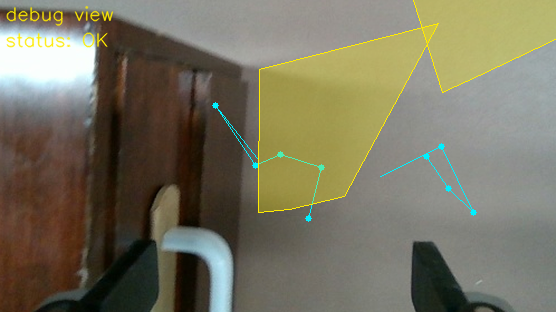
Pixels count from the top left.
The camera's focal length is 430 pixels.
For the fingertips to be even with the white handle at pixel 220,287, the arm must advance 3.1 cm.
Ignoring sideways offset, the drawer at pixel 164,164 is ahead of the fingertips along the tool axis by 4.0 cm.
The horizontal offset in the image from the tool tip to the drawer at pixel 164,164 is 5.8 cm left.
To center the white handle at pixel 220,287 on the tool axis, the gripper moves 3.2 cm left and 2.7 cm down.
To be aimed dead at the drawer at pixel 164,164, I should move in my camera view up.
